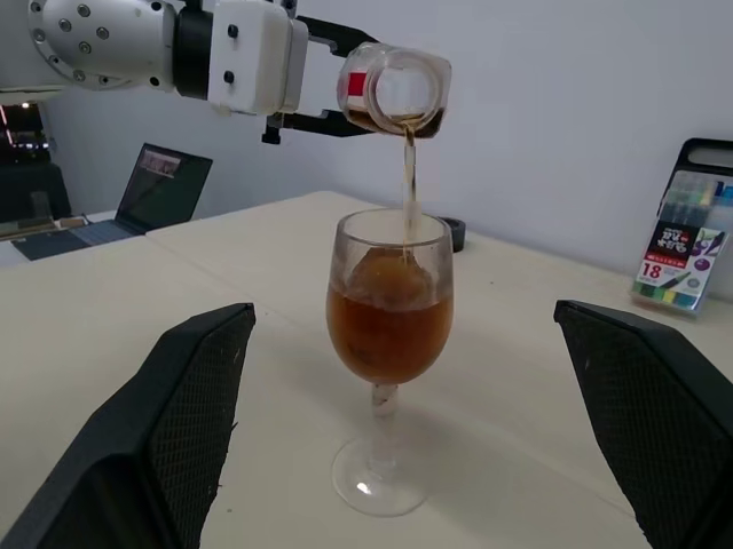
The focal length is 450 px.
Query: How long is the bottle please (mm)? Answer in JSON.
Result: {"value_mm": 59}
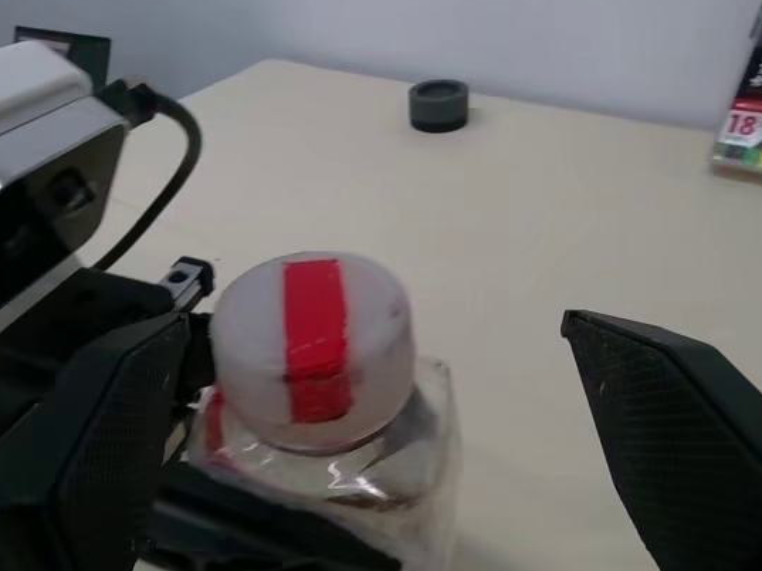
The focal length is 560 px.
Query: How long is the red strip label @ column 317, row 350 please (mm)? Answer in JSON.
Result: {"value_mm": 31}
